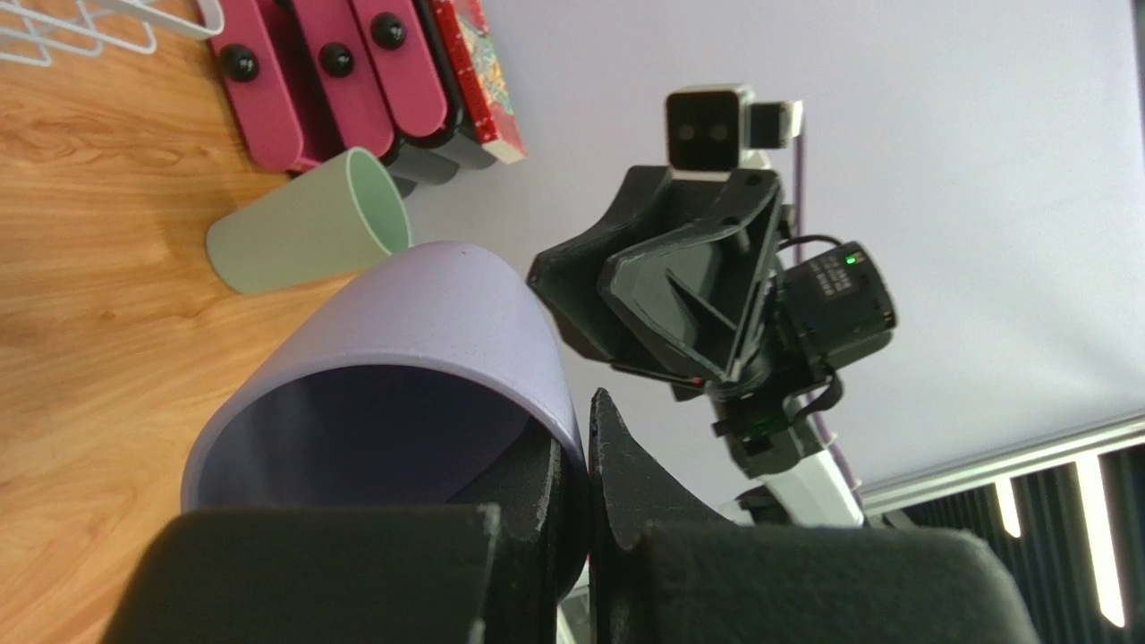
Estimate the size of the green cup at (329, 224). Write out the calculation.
True size ≈ 14.6 cm
Opposite edges: (224, 282), (396, 188)
Apparent size = sqrt((396 - 224)^2 + (282 - 188)^2) = 196 px
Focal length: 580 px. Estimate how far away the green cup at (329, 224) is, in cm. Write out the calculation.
Distance = focal length * true size / apparent size = 580 * 14.6 / 196 = 43.2 cm
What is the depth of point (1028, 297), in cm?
74.4
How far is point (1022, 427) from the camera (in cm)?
78.9
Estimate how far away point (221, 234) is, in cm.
42.1
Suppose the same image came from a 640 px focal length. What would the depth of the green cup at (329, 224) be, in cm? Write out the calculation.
Distance = focal length * true size / apparent size = 640 * 14.6 / 196 = 47.7 cm
